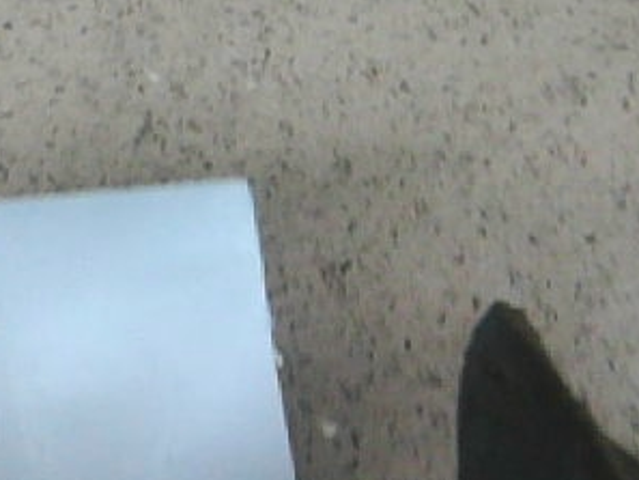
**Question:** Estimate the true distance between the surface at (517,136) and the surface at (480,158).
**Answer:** 1.1 cm

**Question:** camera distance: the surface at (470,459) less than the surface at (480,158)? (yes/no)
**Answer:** Yes

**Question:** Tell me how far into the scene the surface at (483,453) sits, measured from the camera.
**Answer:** 11.2 cm

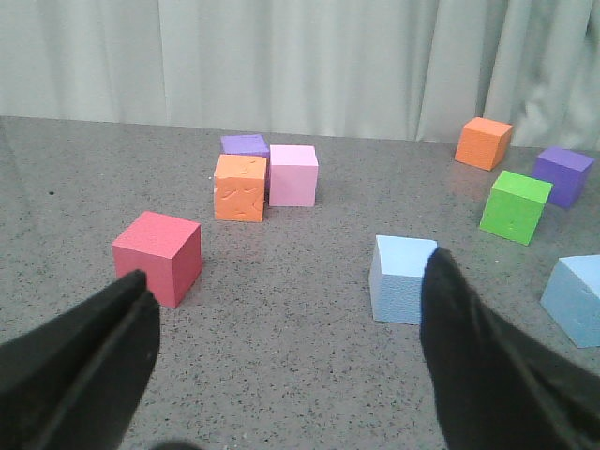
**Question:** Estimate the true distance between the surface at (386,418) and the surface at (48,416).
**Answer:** 33.1 cm

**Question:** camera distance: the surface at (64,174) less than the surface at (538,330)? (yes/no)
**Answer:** No

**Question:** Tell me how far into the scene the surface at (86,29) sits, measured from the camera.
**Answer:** 73.1 cm

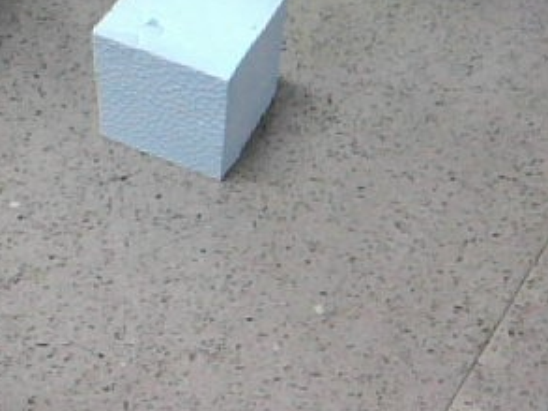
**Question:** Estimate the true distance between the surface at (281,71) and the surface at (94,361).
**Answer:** 18.0 cm

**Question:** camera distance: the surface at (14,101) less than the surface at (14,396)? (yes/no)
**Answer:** No

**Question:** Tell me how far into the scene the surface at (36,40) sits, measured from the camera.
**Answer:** 44.9 cm

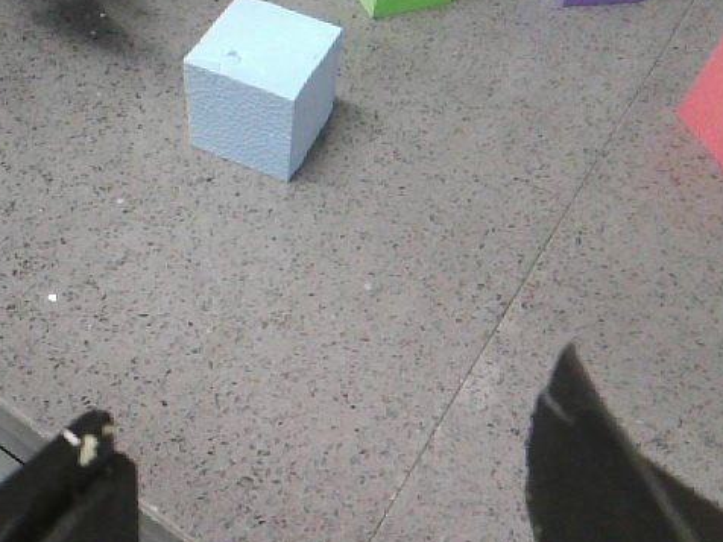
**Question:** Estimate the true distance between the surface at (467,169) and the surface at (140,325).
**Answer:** 19.8 cm

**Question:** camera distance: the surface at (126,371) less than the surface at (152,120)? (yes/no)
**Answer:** Yes

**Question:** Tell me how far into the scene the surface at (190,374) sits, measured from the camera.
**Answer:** 32.7 cm

